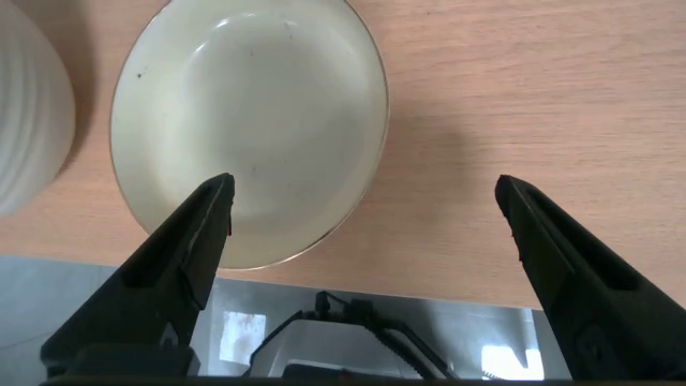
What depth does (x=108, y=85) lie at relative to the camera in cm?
21.7

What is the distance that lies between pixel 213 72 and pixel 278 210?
89 millimetres

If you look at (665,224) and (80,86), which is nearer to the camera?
(665,224)

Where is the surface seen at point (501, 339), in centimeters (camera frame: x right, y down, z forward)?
(39.7, 36.7, 86.7)

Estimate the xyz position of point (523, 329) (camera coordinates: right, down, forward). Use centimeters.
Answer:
(44.8, 33.9, 85.7)

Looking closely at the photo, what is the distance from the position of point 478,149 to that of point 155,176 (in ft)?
0.565

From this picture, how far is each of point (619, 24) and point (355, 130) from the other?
0.424ft

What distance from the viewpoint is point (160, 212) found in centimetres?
18.9

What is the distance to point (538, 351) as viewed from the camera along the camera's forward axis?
2.769 feet

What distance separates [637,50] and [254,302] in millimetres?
1026

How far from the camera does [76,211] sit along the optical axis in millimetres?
226

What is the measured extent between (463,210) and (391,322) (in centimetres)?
84.2

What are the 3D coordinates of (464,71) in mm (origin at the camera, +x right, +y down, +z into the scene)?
(60, -59, 171)

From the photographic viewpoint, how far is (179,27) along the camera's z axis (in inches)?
7.39

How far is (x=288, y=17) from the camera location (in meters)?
0.196

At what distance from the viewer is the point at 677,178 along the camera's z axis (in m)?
0.145

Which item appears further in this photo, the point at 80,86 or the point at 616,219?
the point at 80,86

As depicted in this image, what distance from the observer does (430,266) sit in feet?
0.530

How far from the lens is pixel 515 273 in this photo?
0.502ft

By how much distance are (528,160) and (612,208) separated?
0.127ft
